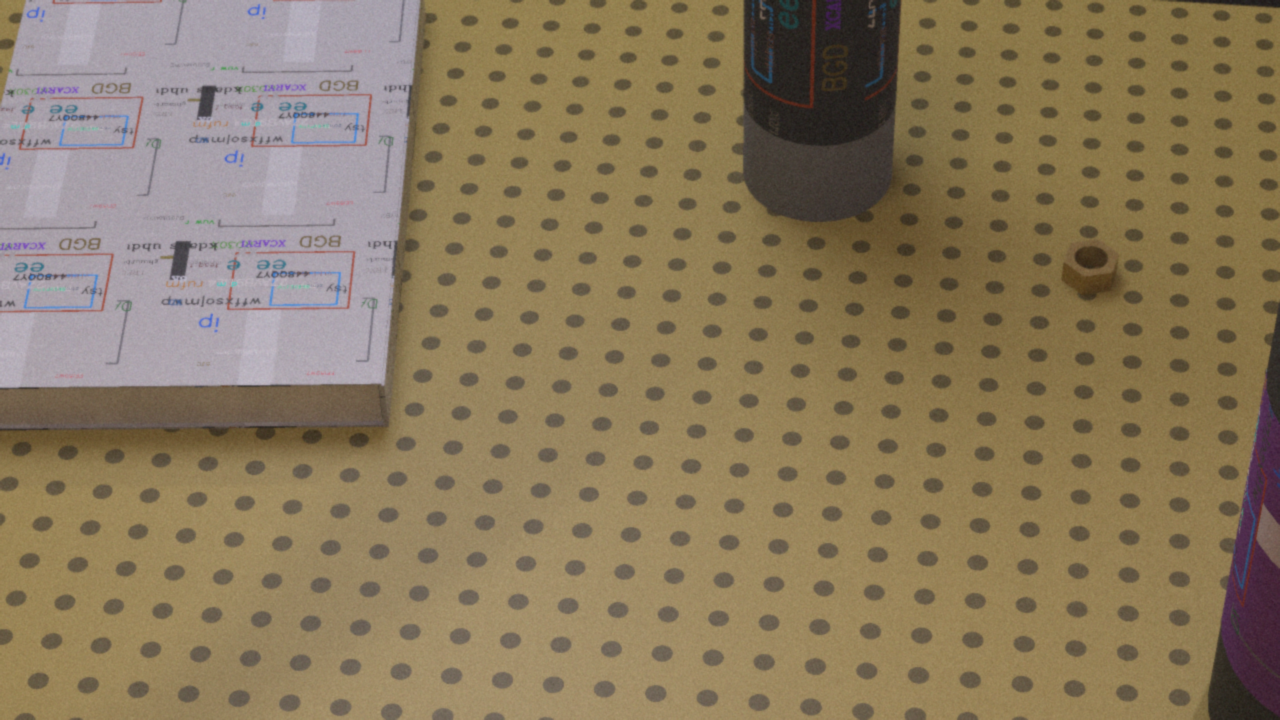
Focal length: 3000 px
Q1. Tell me how far into the scene the nut @ [1091, 257] sits, measured from the camera.
A1. The estimated depth of the nut @ [1091, 257] from the camera is 1162 millimeters.

Q2. How far is the spot at [292, 273] from where the picture was taken?
A2. In camera coordinates, the spot at [292, 273] has a depth of 1138 millimeters.

Q3. Can you estimate how far the nut @ [1091, 257] is from the spot at [234, 323]?
A3. The direct distance between the spot at [234, 323] and the nut @ [1091, 257] works out to 330 millimeters.

Q4. Tell me the distance between the camera and the spot at [822, 109].
A4. The estimated depth of the spot at [822, 109] from the camera is 1144 millimeters.

Q5. Taking 2000 millimeters as the threshold, is the spot at [1054, 587] beyond it from the camera?
A5. no

Q6. Please report the distance between the lens and the spot at [698, 162].
A6. The estimated depth of the spot at [698, 162] from the camera is 1212 millimeters.

Q7. I want to know how far the spot at [234, 323] is from the camera.
A7. Relative to the camera, the spot at [234, 323] sits at a depth of 1119 millimeters.

Q8. Estimate the camera's range to the spot at [152, 341].
A8. Along the camera's viewing axis, the spot at [152, 341] is 1113 millimeters out.

